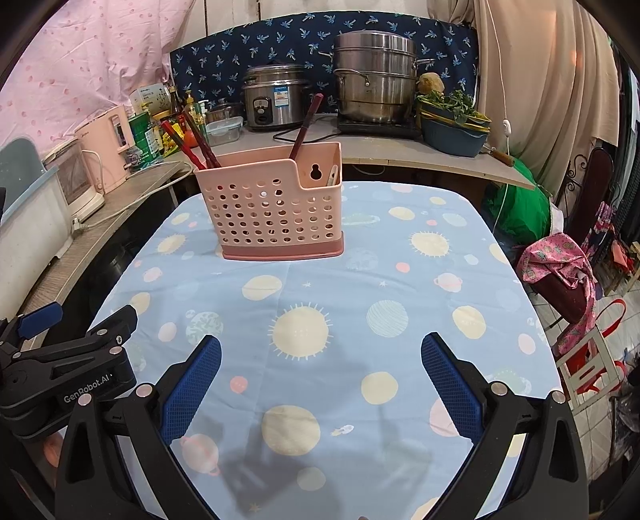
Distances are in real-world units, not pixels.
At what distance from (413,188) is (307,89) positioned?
1.931ft

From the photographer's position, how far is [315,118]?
0.938 m

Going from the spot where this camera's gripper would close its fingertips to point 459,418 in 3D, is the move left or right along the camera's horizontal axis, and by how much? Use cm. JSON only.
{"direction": "right", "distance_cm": 4.8}

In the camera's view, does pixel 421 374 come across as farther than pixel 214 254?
No

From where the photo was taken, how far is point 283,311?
0.283 m

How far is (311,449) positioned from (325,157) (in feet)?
1.087

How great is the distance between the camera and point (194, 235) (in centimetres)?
41.5

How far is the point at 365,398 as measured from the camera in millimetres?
205

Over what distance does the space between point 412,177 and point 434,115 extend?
0.673ft

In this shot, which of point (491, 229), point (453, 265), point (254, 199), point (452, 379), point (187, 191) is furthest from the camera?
point (491, 229)

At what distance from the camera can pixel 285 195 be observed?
281 millimetres

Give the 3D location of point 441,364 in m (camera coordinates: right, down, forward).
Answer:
(0.048, 0.039, 0.087)

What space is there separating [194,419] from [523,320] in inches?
15.94

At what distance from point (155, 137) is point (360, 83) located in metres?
0.773

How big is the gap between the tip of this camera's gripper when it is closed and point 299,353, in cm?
12.8

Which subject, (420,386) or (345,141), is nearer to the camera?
(420,386)

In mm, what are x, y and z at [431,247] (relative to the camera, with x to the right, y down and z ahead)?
(167, -33, 350)

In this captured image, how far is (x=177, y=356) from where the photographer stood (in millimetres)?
241

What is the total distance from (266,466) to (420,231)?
0.381 m

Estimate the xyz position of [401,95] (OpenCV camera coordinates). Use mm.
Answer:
(245, -537, 604)

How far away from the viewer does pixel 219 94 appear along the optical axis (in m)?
0.915

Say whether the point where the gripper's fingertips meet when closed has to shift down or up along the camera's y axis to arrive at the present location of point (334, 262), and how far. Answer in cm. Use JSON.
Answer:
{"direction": "up", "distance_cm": 4.5}

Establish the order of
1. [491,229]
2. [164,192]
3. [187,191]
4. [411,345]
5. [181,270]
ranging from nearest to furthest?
[411,345], [181,270], [164,192], [187,191], [491,229]

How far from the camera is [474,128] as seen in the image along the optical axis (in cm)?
51.5

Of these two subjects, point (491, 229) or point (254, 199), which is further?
point (491, 229)

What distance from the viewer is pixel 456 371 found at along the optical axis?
0.076m

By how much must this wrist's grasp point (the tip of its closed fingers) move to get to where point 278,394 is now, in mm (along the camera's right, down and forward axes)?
(-43, 84, 84)
